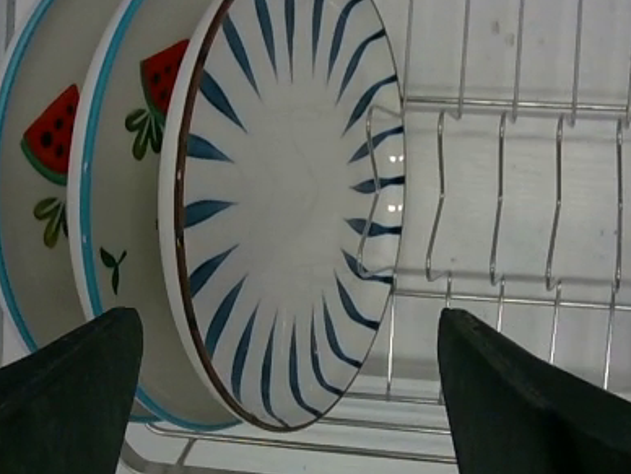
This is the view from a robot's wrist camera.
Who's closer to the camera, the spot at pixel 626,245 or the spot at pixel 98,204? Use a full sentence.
In the comparison between the spot at pixel 626,245 and the spot at pixel 98,204, the closer to the camera is the spot at pixel 98,204.
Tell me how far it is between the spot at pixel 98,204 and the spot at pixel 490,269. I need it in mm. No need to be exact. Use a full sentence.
distance from the spot at pixel 98,204 to the spot at pixel 490,269 is roughly 247 mm
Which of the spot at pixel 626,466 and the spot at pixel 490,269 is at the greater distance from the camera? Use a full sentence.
From the camera's viewpoint, the farther of the spot at pixel 626,466 and the spot at pixel 490,269 is the spot at pixel 490,269.
